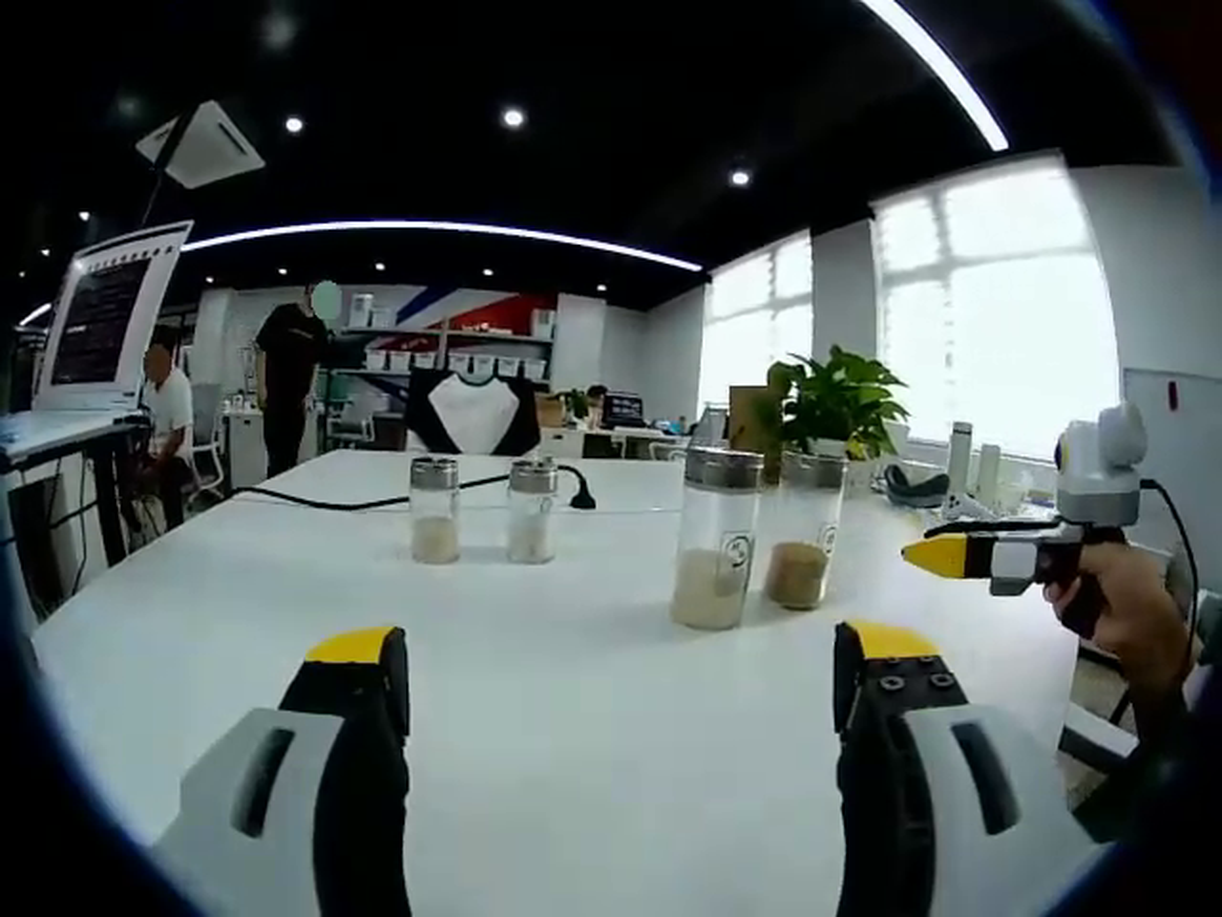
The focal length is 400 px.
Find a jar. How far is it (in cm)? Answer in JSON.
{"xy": [722, 478], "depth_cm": 24.2}
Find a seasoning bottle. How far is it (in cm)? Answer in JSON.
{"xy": [812, 478], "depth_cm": 27.2}
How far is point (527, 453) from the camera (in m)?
1.322
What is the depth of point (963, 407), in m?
1.715
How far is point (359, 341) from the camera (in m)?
3.084
